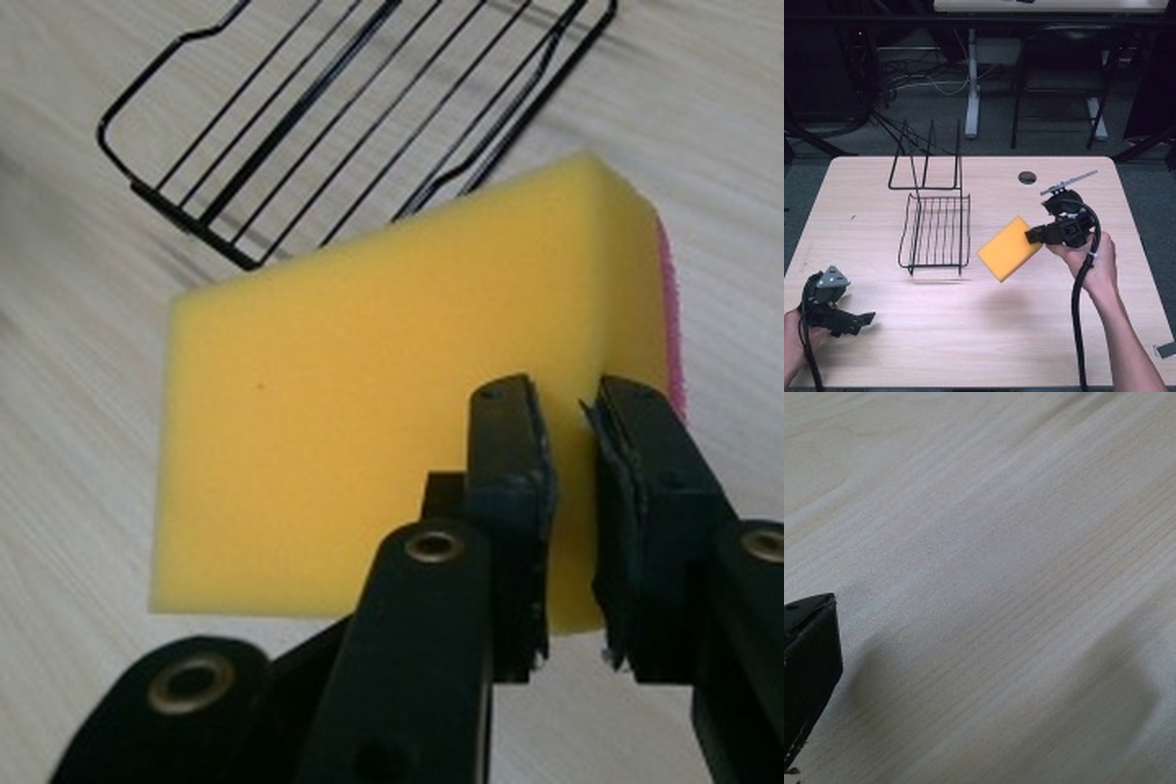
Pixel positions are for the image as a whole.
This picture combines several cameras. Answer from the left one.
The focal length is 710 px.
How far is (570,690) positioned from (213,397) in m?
0.150

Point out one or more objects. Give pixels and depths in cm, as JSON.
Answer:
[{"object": "sponge", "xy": [380, 429], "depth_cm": 13.8}]

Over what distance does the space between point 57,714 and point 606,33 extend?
0.365m

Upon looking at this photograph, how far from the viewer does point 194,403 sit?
0.188m

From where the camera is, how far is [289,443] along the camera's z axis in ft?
0.534

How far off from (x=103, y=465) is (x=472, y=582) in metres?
0.293

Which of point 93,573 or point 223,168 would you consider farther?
point 223,168

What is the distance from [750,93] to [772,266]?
8.1 centimetres

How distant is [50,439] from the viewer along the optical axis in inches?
13.56

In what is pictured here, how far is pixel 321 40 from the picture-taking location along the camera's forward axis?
1.196 ft

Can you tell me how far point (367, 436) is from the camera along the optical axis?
0.461 ft

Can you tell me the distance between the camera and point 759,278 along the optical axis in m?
0.250

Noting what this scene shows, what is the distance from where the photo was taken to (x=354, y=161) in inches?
13.09

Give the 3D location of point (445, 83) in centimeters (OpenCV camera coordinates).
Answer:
(2.6, -14.4, 32.9)

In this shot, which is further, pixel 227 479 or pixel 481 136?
pixel 481 136

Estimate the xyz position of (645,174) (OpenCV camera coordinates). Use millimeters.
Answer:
(104, -90, 280)

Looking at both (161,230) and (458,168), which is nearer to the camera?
(458,168)

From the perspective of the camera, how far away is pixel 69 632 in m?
0.308
